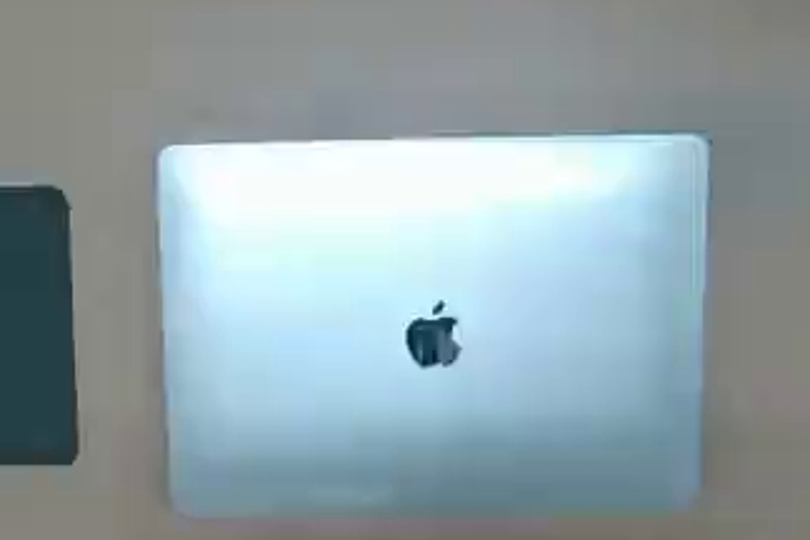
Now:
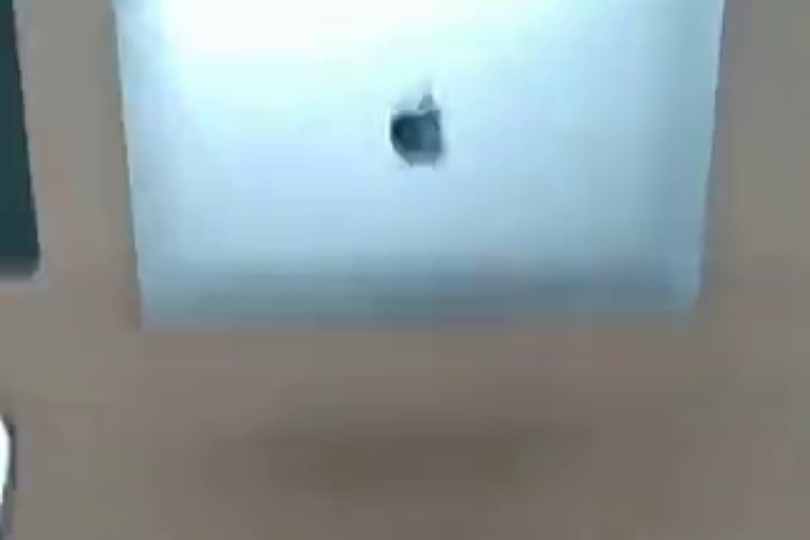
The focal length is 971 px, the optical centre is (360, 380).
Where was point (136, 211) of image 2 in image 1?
[171, 408]
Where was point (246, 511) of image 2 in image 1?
out of view
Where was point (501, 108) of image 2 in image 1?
[507, 318]
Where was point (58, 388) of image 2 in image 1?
out of view
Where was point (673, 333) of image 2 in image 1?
[675, 525]
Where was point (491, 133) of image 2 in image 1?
[499, 340]
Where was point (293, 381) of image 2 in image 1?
out of view
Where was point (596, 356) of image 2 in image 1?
out of view
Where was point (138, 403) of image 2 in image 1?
out of view
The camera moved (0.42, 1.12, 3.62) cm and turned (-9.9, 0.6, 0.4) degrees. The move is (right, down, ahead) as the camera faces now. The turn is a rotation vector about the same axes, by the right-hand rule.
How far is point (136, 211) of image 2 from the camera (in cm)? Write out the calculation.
In image 1: (171, 408)
Lens distortion: small
With the camera's turn undone = (171, 408) rotated by (9.9, -0.6, -0.4) degrees = (158, 241)
Parallax in y = 241 - 211 = 30 px
Pixels from centre = 241 - 380 = -139 px
Depth = (focal length * move down - pixels from centre * move ahead) / parallax = (971 * 1.12 - (-139) * 3.62) / 30 = (1087.52 - (-503.18)) / 30 = 1590.7 / 30 = 53.0 cm
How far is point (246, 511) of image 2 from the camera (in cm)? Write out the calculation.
In image 1: out of view, so can't triangulate
Depth ~ 57.9 cm
